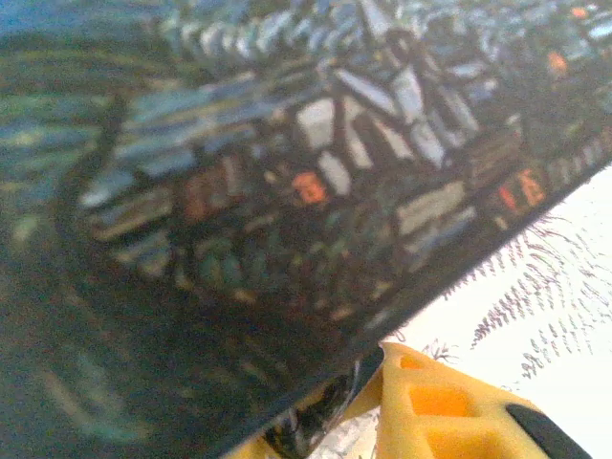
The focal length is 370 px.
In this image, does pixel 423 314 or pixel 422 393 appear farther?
pixel 423 314

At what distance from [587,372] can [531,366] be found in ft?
0.085

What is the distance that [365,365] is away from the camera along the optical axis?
0.267ft

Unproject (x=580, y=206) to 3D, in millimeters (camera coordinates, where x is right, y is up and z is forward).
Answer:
(109, 10, 148)

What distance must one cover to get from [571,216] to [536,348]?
0.056 m

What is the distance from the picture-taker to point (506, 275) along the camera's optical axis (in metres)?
0.128

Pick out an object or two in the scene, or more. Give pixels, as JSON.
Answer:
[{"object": "box", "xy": [288, 191]}]

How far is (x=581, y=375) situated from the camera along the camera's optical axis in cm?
13.0

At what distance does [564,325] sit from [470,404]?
0.304 ft

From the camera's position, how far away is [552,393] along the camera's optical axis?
124 mm

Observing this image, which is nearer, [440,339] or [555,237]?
[440,339]

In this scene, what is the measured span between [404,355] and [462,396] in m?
0.018

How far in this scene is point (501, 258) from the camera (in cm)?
12.9

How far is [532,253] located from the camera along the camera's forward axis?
0.135 m

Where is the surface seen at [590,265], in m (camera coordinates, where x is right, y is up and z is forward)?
(0.109, -0.014, 0.143)

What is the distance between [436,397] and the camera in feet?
0.233

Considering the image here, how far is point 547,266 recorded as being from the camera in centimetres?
13.6

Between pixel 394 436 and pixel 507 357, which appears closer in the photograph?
pixel 394 436
